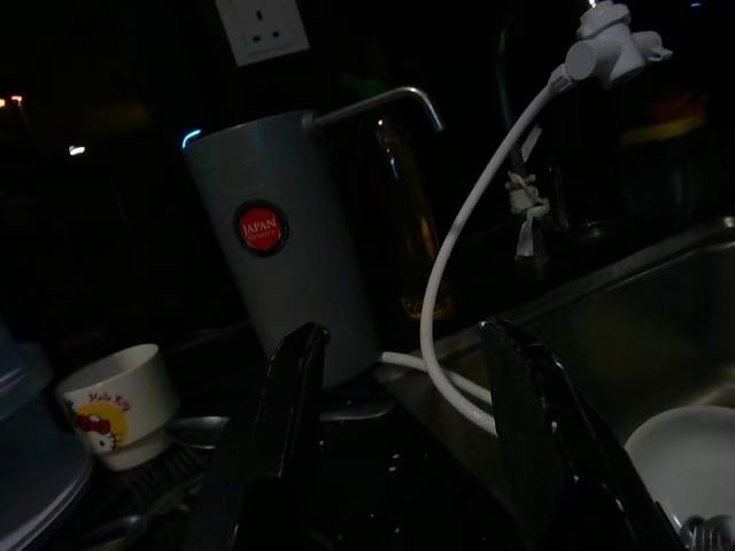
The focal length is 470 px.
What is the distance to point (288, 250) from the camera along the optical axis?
0.376 meters

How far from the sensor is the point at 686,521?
39.6 cm

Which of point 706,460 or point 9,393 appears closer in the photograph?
point 9,393

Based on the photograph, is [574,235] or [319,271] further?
[574,235]

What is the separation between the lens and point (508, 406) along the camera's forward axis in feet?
0.300

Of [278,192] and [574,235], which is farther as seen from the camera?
[574,235]

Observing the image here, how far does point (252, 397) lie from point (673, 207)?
67.2 cm

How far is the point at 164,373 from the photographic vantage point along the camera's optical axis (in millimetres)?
393

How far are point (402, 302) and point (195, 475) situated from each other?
27.2 cm

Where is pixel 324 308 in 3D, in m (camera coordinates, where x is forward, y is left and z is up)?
(0.397, 0.041, -0.031)

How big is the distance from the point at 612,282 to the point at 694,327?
0.403ft

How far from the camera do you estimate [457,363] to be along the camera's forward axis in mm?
465

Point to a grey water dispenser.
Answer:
[293,253]

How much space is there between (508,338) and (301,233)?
11.72 inches

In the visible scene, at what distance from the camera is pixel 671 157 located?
0.582 metres

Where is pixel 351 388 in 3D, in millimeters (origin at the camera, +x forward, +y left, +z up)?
(415, 18, -104)

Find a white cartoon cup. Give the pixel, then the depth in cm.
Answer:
[116,401], 35.6 cm

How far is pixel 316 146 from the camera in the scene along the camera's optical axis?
14.90 inches

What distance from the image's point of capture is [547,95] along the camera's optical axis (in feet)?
1.269
